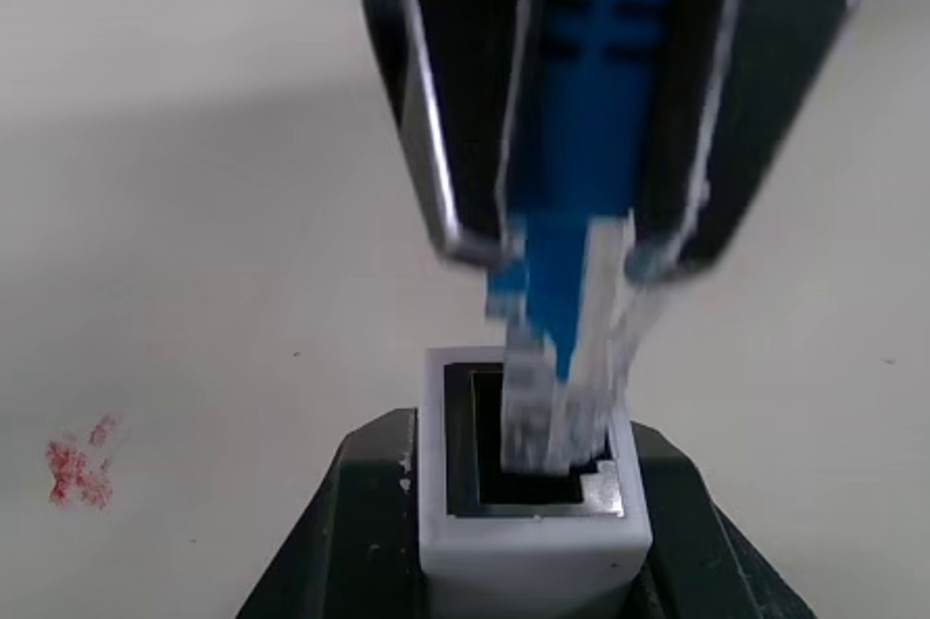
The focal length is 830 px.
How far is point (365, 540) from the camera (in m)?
0.066
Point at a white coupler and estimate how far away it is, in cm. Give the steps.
Location: (536, 563)
Endpoints: (418, 528), (649, 528)
Size in pixels = 649 - 418 = 231 px
Actual size ≈ 1.8 cm
Distance = focal length × actual size / size in pixels = 830 × 1.8 / 231 = 6.5 cm
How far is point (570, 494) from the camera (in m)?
0.068
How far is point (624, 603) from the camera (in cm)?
7.0
